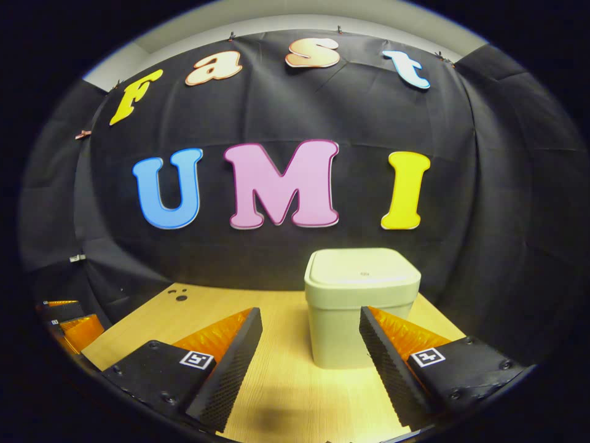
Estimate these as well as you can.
### Less than 100 cm from the camera: is that where the point at (x=423, y=198) is?
Yes

### Report the depth value at the point at (x=251, y=153). In centimeters, please.
Approximately 56.2 cm

### Is the point at (x=163, y=336) further away from the camera than the point at (x=226, y=333)?
Yes

### What is the depth value of the point at (x=372, y=190)? In centimeters, please.
Approximately 58.7 cm

### Can you tell how far the point at (x=271, y=208) is from the camera? In centimeters, please.
Approximately 61.8 cm

### At what distance from the camera does the point at (x=237, y=135) appear? In centimeters, please.
Approximately 54.7 cm

### What's the length of the vector from the point at (x=226, y=333) to the point at (x=163, y=336)? In centimeters, please.
Approximately 63.4 cm

### Quick check: how far is the point at (x=251, y=153) from the point at (x=372, y=190)? In centimeters, please.
Approximately 39.8 cm

